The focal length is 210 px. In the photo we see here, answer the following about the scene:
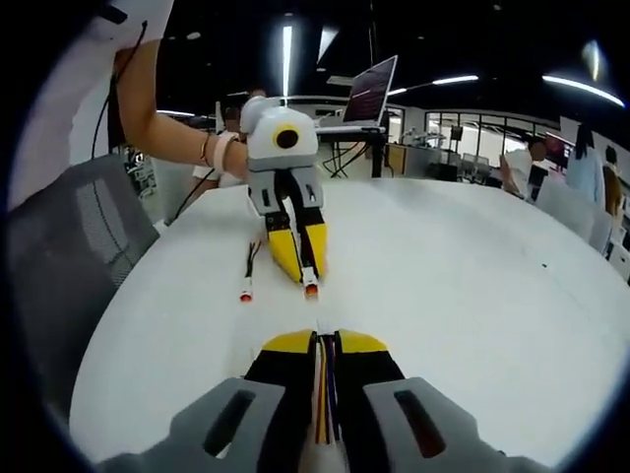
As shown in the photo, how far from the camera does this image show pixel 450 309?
14.7 centimetres

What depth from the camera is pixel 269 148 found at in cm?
18.9

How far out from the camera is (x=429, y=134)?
3.983m

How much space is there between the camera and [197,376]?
9.5 cm

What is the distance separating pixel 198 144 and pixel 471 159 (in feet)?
17.525

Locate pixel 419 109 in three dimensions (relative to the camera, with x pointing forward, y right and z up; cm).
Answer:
(471.3, 287.0, 380.5)

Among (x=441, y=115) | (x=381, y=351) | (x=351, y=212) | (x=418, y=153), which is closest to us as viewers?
(x=381, y=351)

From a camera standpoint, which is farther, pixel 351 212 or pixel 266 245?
pixel 351 212

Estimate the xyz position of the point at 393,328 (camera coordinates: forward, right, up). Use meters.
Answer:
(0.137, 0.053, -0.065)

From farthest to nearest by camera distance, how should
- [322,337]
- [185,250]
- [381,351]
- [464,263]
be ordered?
[185,250]
[464,263]
[322,337]
[381,351]

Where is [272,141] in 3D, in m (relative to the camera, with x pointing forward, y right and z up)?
(0.184, -0.048, 0.097)

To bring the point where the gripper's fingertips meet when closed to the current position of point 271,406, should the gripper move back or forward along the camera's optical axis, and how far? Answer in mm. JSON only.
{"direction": "back", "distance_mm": 83}

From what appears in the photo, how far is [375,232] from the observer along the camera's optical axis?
0.276 meters

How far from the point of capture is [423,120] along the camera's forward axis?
15.758 ft

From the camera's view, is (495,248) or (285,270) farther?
(495,248)

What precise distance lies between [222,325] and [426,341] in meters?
0.152

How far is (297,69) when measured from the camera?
3.591 m

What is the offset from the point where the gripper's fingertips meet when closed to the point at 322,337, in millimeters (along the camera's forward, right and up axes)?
(-2, -11, -8)

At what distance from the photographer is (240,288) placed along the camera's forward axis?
177mm

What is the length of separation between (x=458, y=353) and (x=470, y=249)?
0.575 feet

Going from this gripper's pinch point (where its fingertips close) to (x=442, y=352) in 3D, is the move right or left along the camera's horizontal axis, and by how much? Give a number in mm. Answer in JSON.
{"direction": "right", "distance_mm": 74}

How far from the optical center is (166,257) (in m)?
0.216

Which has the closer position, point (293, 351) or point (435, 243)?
point (293, 351)

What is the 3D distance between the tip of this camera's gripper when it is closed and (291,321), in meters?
0.038

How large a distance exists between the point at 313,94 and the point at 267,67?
1844 mm

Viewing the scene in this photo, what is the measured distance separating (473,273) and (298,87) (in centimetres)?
599.9

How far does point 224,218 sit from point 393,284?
281 mm
